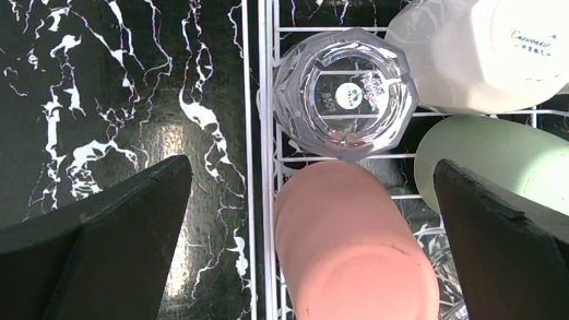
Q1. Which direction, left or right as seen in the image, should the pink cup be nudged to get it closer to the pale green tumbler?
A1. right

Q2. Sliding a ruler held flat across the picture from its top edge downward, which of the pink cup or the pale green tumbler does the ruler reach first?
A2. the pale green tumbler

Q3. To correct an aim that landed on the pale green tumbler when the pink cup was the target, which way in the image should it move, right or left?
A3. left

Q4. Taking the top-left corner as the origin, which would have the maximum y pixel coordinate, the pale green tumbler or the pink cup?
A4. the pink cup

